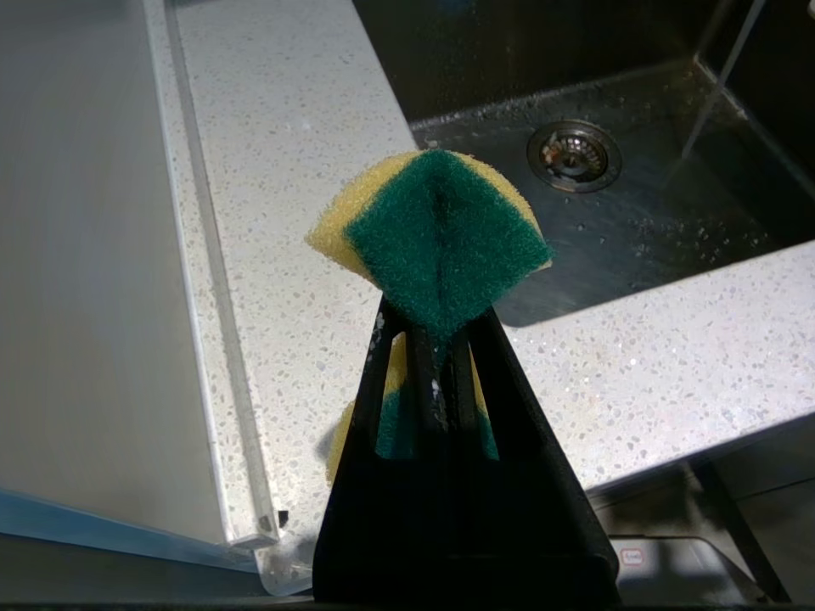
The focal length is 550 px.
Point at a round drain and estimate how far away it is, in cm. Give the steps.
Pixel: (573, 155)
Edges: (527, 156), (620, 156)
Apparent span = 620 - 527 = 93 px
Physical span ~ 11.8 cm
Depth = focal length * physical span / apparent span = 550 * 11.8 / 93 = 69.8 cm
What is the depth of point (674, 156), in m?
0.70
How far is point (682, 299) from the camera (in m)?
0.35
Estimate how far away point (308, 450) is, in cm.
31.0
